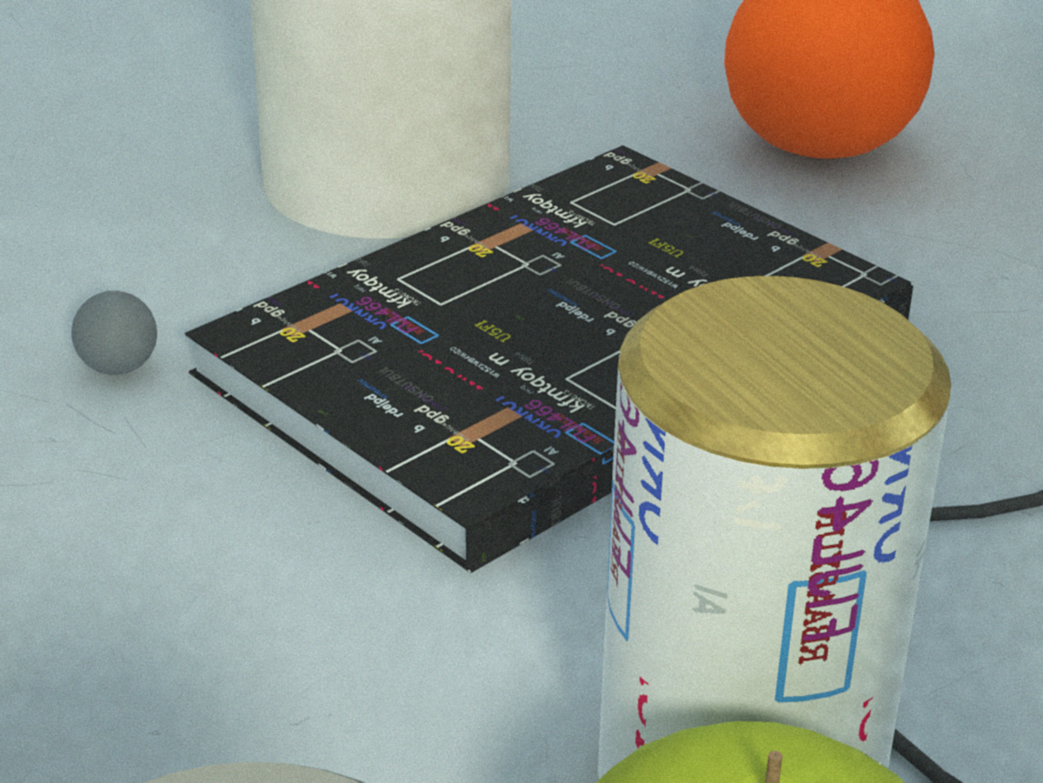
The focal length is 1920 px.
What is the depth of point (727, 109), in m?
0.753
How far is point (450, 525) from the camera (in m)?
0.516
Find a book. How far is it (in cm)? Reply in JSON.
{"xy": [498, 344], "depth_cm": 58.1}
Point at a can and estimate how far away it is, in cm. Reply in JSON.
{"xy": [767, 512], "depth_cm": 36.3}
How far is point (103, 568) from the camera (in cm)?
51.4
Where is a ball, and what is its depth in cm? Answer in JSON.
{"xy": [114, 332], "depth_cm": 57.4}
